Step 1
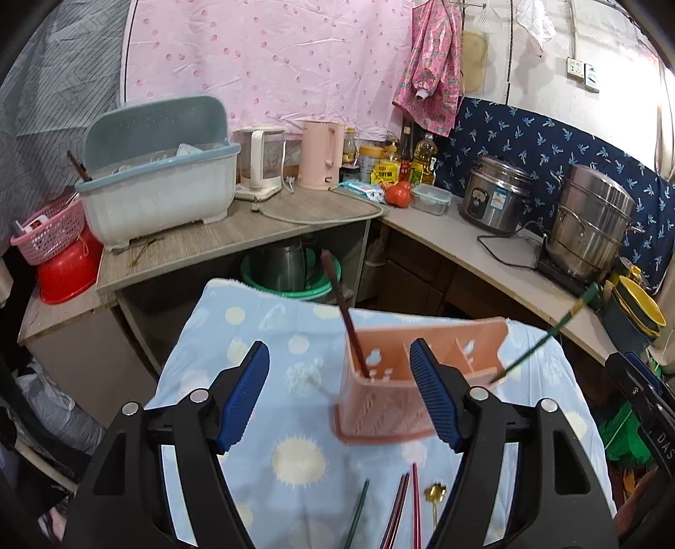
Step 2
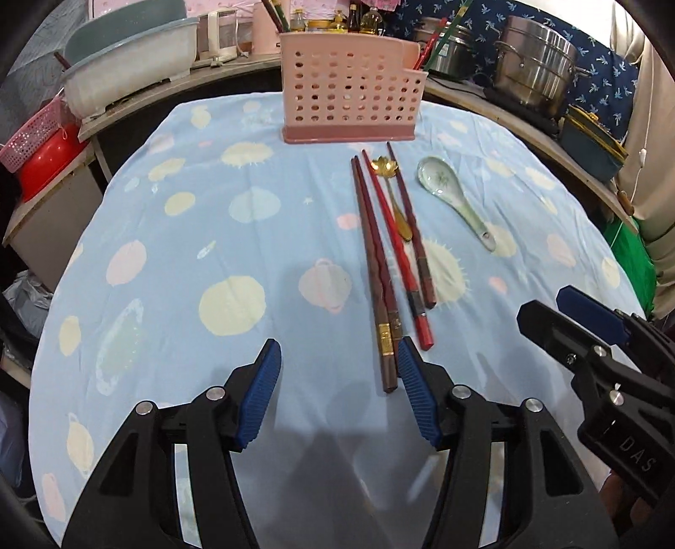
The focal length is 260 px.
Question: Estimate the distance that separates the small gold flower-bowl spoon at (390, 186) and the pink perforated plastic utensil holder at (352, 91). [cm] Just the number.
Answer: 13.1

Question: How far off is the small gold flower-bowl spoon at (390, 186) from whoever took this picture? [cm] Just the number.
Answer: 24.7

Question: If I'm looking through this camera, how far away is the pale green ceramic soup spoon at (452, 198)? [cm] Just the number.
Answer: 24.1

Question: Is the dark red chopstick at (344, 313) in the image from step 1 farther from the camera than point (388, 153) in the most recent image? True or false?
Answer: False.

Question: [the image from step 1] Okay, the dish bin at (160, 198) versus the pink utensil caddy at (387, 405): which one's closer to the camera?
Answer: pink utensil caddy

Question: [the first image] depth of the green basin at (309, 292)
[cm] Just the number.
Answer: 76.4

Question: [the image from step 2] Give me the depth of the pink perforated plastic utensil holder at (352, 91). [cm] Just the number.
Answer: 25.0

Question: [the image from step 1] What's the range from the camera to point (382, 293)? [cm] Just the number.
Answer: 107.3

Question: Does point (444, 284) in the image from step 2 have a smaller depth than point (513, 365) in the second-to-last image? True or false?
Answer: True.

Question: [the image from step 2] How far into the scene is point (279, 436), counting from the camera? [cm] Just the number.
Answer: 11.0

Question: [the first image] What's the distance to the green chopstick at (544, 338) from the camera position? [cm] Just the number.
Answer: 19.5

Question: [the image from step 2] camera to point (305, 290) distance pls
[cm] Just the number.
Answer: 16.7

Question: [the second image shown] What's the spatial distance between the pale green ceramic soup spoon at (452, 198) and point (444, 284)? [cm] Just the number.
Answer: 11.3

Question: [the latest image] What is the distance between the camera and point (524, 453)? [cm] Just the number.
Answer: 4.4

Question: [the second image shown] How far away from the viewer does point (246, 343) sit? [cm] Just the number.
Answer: 14.1

